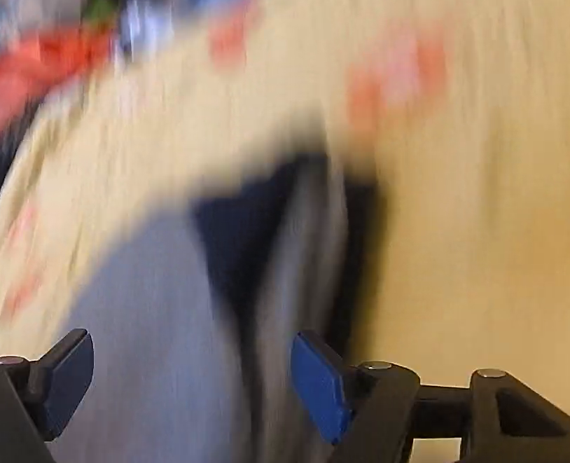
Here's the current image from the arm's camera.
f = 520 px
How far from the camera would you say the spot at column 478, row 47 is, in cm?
31.1
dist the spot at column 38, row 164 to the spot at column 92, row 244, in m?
0.388
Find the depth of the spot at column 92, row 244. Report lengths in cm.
49.2
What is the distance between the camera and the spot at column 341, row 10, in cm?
47.4
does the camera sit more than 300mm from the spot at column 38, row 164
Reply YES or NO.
YES
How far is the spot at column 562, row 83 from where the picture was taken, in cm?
24.5
